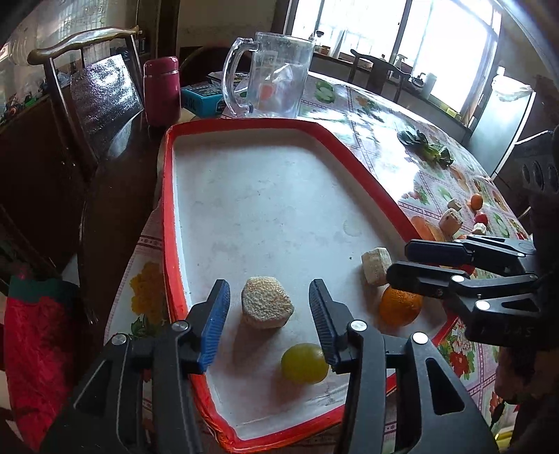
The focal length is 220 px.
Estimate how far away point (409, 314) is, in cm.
12.1
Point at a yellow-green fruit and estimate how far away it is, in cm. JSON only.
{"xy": [305, 363], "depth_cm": 9.8}
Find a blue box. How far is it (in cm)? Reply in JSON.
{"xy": [204, 99], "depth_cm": 28.2}
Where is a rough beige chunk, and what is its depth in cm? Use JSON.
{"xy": [267, 303], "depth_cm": 11.0}
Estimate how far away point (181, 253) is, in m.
0.15
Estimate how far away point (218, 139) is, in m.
0.24
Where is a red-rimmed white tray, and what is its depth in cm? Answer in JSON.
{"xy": [167, 195], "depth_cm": 15.2}
